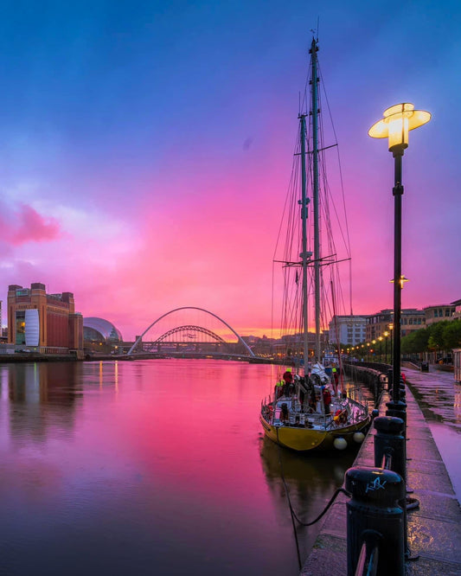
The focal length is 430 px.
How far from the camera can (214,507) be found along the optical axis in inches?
553

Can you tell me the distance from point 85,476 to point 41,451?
225 inches

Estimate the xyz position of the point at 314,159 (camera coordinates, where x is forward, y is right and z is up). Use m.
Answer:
(28.36, 5.57, 8.53)

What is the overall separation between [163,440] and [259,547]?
1458cm

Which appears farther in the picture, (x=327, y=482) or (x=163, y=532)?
(x=327, y=482)

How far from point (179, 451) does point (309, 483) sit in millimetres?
8458

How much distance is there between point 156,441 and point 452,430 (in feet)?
50.8

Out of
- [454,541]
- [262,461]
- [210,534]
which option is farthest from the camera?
[262,461]

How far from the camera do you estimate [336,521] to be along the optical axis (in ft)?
22.6

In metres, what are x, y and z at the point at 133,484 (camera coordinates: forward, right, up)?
(16.42, -3.73, -7.57)

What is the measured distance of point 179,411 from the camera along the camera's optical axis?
3778 cm

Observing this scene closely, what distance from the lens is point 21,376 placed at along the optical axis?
76.1m

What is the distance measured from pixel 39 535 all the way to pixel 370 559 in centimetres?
1171

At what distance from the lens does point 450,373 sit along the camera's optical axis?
5653 centimetres

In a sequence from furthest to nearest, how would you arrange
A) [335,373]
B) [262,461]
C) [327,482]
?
[335,373], [262,461], [327,482]

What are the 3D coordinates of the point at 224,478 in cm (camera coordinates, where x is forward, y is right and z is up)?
(1745, -25, -779)

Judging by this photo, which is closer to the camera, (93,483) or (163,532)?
(163,532)

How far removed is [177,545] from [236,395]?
4167 centimetres

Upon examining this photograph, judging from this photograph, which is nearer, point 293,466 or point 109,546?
point 109,546

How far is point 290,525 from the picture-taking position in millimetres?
12555

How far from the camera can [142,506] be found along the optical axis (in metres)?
14.1

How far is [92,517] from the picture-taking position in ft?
42.9

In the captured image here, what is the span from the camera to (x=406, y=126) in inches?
258
